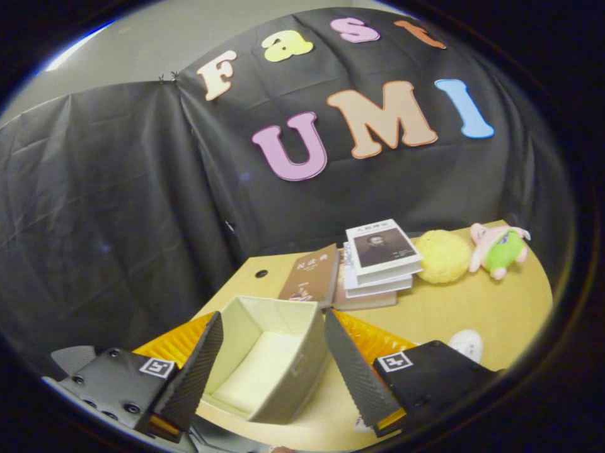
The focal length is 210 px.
> Locate the storage box with one point. Answer in JSON.
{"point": [270, 352]}
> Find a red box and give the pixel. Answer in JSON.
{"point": null}
> Please verify whether the lens is less than 83 inches from the point at 191,126. Answer in JSON.
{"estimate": true}
> I need the actual distance from the point at 330,146 to the point at 235,201, not the on-screen one. Give it in inches. Answer in JSON.
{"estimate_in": 22.3}
